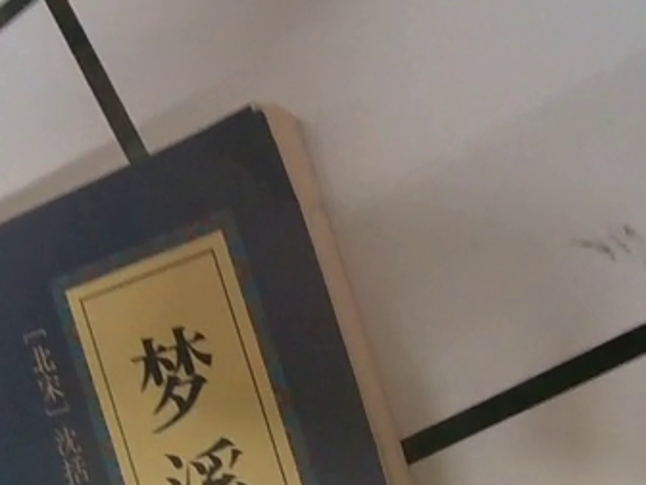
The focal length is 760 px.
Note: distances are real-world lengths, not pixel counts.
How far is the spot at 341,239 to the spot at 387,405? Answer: The 3D distance between the spot at 341,239 and the spot at 387,405 comes to 2.6 centimeters.
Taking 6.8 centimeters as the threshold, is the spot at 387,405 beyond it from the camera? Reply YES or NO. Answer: YES
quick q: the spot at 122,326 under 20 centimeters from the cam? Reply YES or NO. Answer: YES
